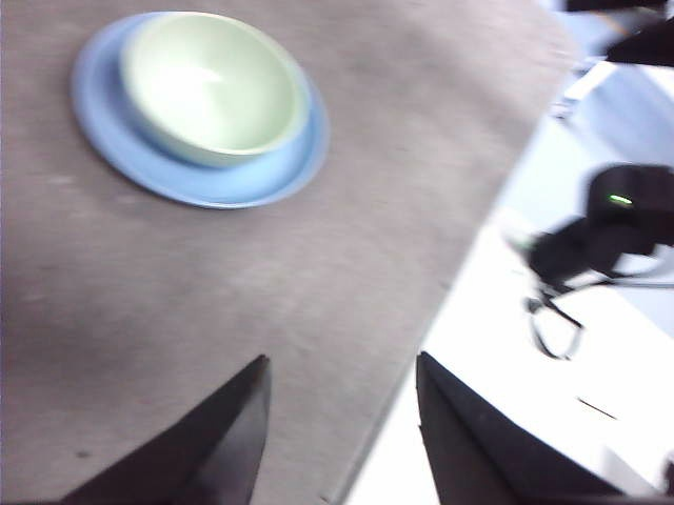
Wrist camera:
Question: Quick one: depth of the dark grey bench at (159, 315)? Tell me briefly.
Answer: Around 0.336 m.

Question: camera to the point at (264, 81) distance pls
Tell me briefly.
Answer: Close to 0.434 m.

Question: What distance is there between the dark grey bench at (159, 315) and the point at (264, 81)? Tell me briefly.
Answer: Around 0.229 m, point to point.

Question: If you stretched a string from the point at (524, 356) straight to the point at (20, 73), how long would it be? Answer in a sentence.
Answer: It's about 0.500 m.

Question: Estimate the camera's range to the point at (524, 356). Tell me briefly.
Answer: 0.470 m or so.

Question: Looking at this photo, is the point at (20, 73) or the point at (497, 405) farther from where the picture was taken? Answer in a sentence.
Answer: The point at (497, 405) lies farther out.

